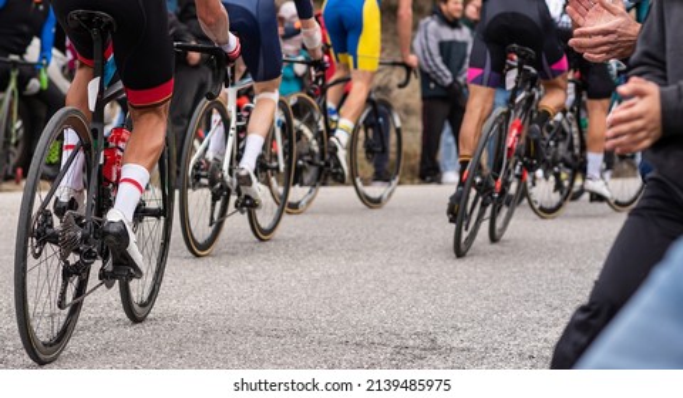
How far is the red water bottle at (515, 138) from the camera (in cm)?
847.7
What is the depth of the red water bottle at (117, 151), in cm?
508.2
